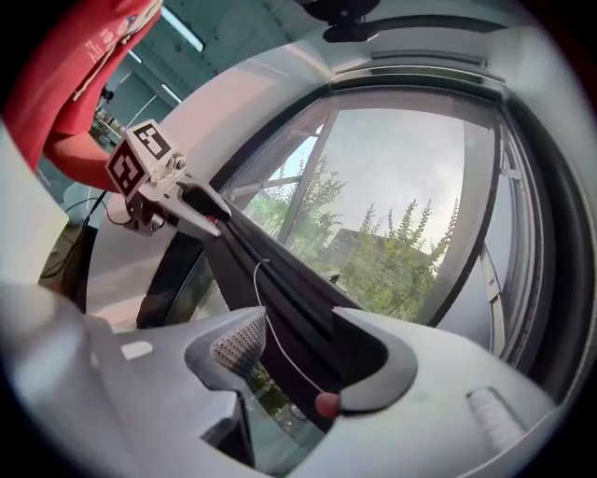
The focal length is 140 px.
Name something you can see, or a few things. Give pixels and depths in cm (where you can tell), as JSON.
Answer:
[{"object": "red bead", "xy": [326, 403]}, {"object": "bar", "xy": [279, 290], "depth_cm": 16.3}]

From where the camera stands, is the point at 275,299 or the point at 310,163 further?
the point at 310,163

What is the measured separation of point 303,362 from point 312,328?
38 millimetres

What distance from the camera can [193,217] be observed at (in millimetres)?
164

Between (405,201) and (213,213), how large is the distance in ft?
1.699

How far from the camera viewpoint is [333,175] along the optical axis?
1.803ft

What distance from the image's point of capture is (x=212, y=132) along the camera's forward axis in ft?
1.070

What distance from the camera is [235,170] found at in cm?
41.0

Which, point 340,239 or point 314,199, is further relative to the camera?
point 314,199

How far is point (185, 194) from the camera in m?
0.192

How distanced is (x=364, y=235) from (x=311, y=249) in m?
0.230

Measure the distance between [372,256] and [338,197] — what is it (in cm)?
25.8

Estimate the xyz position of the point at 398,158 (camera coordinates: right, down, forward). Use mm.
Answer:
(348, -281, 386)

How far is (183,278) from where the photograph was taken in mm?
469

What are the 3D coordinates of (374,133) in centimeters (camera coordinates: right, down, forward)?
(30.2, -41.5, 43.7)

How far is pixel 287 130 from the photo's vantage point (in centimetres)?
44.7

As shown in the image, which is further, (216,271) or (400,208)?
(400,208)

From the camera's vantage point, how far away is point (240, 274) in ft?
0.698
